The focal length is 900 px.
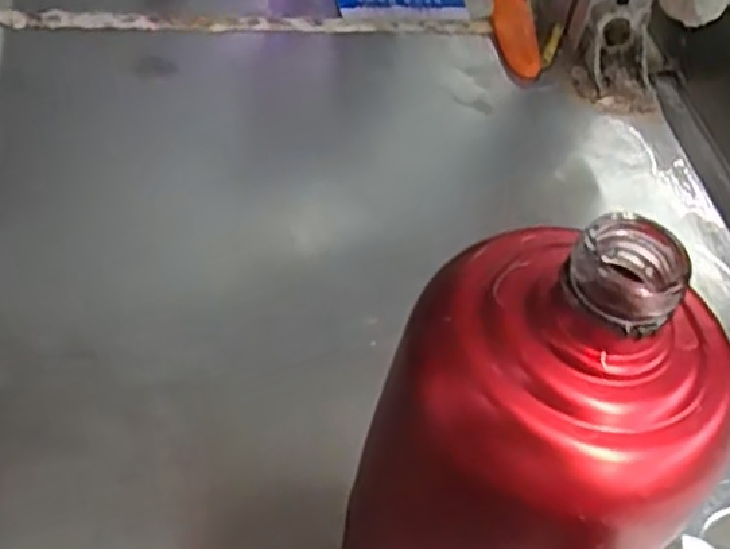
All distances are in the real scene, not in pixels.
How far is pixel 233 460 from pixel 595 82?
33.1 cm

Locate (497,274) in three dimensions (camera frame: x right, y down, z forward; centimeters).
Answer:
(3.1, 0.0, 21.0)

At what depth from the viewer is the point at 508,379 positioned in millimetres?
206

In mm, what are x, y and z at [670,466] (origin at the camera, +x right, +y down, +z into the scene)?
(68, 43, 203)

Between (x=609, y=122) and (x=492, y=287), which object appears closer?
(x=492, y=287)

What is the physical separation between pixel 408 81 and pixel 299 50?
0.071 m

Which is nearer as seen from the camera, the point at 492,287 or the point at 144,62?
the point at 492,287

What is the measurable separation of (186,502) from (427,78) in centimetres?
30.4

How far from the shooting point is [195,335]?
0.570m

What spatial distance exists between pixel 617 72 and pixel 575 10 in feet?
0.153

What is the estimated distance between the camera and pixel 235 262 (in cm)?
56.5

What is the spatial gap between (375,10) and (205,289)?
0.679ft

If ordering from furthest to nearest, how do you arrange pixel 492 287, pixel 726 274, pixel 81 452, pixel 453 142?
pixel 453 142 → pixel 726 274 → pixel 81 452 → pixel 492 287

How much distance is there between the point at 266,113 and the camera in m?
0.548

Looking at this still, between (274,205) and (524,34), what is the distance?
0.622ft

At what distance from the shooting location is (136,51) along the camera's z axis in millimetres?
525

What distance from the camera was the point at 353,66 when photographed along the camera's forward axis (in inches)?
21.82

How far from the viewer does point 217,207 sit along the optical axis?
0.554 metres

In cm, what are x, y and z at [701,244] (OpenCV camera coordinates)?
(18.4, -1.6, 49.5)

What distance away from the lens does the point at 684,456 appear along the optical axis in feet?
0.663

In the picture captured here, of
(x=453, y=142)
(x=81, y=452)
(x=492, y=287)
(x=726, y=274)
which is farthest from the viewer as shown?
(x=453, y=142)

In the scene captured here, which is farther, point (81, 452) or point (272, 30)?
point (272, 30)

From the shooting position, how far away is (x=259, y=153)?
21.74 inches
